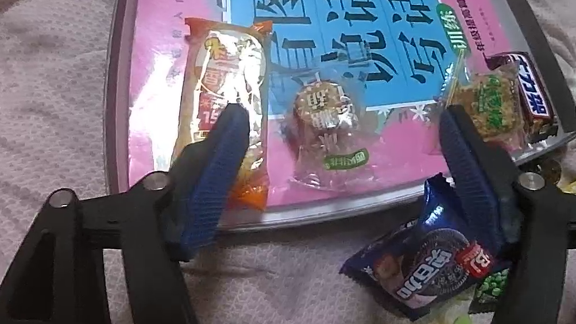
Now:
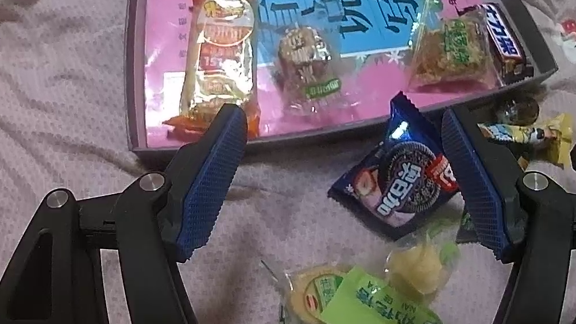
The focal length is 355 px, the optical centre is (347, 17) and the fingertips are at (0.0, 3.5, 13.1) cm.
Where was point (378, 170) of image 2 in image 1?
[404, 255]
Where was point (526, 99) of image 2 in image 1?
[550, 162]
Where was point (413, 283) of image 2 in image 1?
out of view
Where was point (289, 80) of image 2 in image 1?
[305, 144]
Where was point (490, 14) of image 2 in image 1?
[521, 66]
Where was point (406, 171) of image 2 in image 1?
[434, 257]
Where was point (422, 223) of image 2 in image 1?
[443, 302]
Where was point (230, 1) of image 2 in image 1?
[236, 38]
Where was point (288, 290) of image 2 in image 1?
out of view
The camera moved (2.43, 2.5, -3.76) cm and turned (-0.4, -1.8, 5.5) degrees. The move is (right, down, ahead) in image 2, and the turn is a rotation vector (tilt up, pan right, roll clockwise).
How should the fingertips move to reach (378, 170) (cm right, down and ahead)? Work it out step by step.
In image 1: (404, 255)
Lens distortion: too large to triangulate
Estimated depth ≈ 17.1 cm
Right of the camera ≈ 1.6 cm
Down from the camera ≈ 7.9 cm
From the fingertips = (right, down, depth) − fingertips = (1.6, 7.9, 17.1) − (0.0, 3.5, 13.1) = (1.6, 4.4, 4.0) cm
Between the fingers? no
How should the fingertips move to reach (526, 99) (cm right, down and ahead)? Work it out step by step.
In image 1: (550, 162)
Lens distortion: too large to triangulate
Estimated depth ≈ 24.2 cm
Right of the camera ≈ 13.7 cm
Down from the camera ≈ 6.2 cm
From the fingertips = (right, down, depth) − fingertips = (13.7, 6.2, 24.2) − (0.0, 3.5, 13.1) = (13.7, 2.7, 11.1) cm
Between the fingers? no
